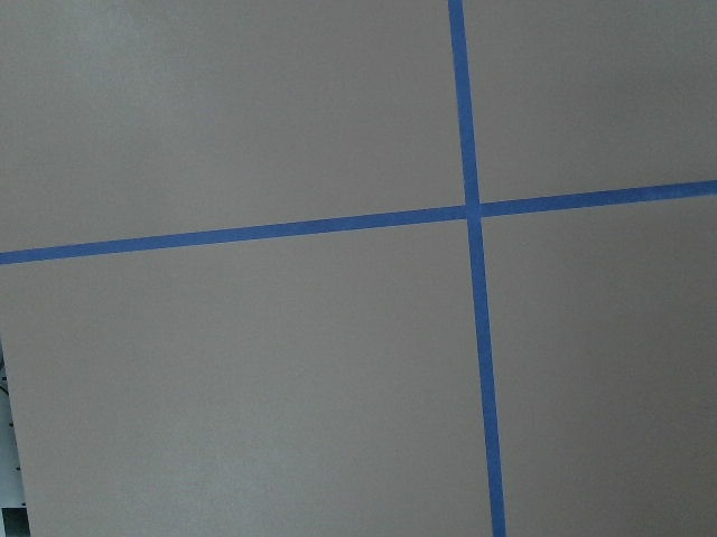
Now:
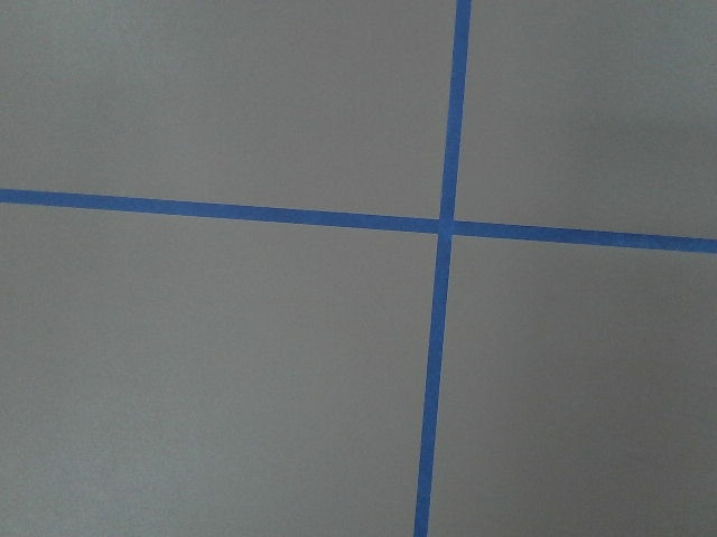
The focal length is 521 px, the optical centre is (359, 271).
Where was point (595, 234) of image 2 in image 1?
[623, 193]
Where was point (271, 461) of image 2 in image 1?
[345, 454]
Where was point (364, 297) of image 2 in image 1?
[406, 290]
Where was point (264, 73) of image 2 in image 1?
[280, 98]
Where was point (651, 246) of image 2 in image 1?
[683, 195]
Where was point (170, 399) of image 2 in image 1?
[245, 410]
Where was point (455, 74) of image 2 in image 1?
[458, 63]
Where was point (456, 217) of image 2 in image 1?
[481, 200]
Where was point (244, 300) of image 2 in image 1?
[296, 310]
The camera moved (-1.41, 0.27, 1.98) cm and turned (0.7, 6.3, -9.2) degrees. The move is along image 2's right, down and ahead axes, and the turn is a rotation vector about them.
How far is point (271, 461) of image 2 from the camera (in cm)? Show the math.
Same point in image 1: (345, 454)
Lens distortion: small
Corrected for the turn = (345, 454) rotated by (-0.7, -6.3, 9.2) degrees = (257, 454)
Disparity in x = 257 − 271 = -14 px
Pixels from centre = 257 − 359 = -102 px
Depth = (focal length × move right − pixels from centre × move ahead) / disparity = (521 × (-1.41) − (-102) × 1.98) / (-14) = (-734.61 − (-201.96)) / (-14) = -532.65 / (-14) = 38.0 cm
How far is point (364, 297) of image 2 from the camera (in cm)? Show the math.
Same point in image 1: (406, 290)
Lens distortion: small
Corrected for the turn = (406, 290) rotated by (-0.7, -6.3, 9.2) degrees = (345, 299)
Disparity in x = 345 − 364 = -19 px
Pixels from centre = 345 − 359 = -14 px
Depth = (focal length × move right − pixels from centre × move ahead) / disparity = (521 × (-1.41) − (-14) × 1.98) / (-19) = (-734.61 − (-27.72)) / (-19) = -706.89 / (-19) = 37.2 cm
